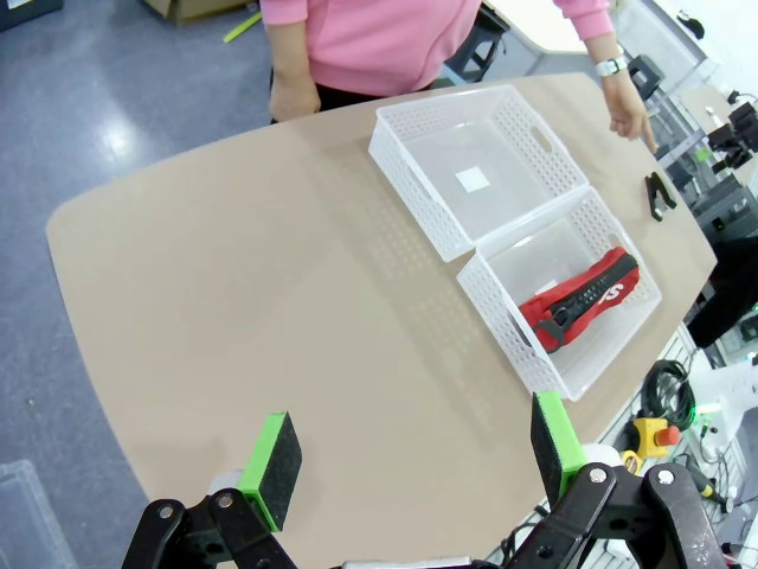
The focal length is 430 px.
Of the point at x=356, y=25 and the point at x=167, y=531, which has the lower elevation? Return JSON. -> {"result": "point at x=356, y=25"}
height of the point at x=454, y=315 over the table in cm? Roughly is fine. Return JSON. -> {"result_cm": 0}
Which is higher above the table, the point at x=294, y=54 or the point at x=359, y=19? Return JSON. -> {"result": "point at x=359, y=19"}
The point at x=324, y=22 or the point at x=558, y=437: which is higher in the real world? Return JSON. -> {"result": "point at x=558, y=437"}
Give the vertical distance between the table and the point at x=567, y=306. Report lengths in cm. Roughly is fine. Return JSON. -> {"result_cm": 9}
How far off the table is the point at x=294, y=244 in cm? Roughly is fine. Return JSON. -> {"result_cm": 0}
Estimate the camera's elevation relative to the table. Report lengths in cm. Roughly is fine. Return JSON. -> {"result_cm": 44}
